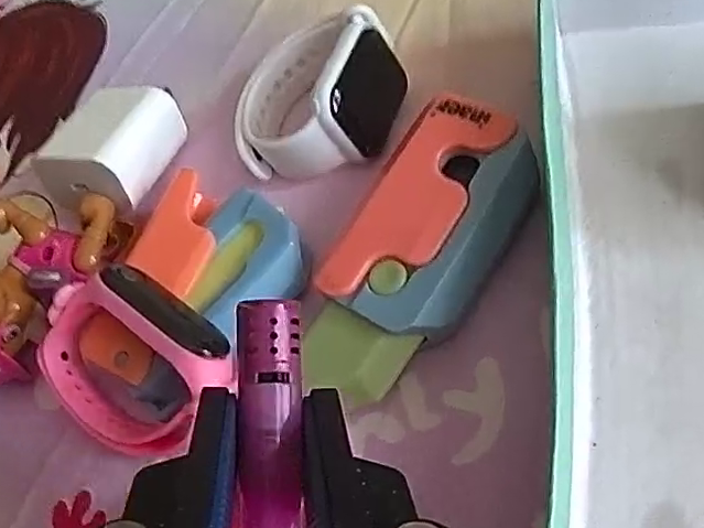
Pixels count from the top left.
If things can only be pushed rightward in the camera's view, which of the pink watch or the white smartwatch should be pushed to widen the gap between them?
=> The white smartwatch
If the arm adds an item to the right end of the row formed by the white charger and the white smartwatch, which one does it go next to, the white charger or the white smartwatch?
=> The white smartwatch
If this photo were printed on thin paper, held up to a light and viewed from the back, on which side would the pink watch be: left or right?
=> Right
Relative to the white charger, is steering to the left a move toward or away from it?
=> Toward
